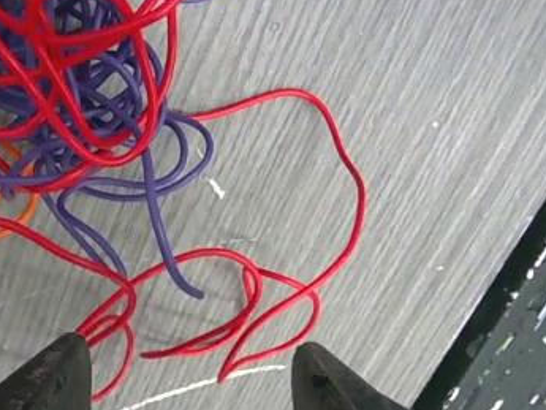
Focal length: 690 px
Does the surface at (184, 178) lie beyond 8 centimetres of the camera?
yes

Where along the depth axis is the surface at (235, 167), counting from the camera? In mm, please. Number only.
203

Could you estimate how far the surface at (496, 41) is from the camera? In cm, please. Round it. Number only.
22

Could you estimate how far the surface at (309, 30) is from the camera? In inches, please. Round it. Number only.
8

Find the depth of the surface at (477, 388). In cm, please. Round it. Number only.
28

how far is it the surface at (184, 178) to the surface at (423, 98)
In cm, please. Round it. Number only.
8

